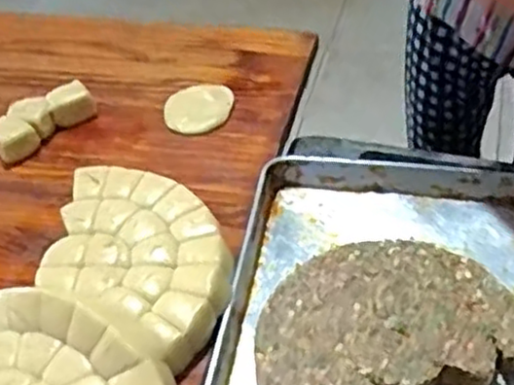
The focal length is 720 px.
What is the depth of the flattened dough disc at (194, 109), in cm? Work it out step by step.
Opposite edges: (163, 108), (232, 108)
Physical span ≈ 10.3 cm
Apparent span = 232 - 163 = 69 px
Depth = focal length * physical span / apparent span = 720 * 10.3 / 69 = 107.5 cm
